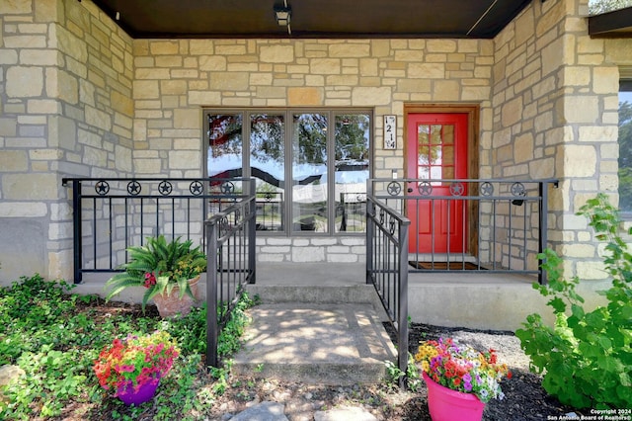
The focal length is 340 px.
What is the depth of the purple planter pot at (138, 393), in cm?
176.1
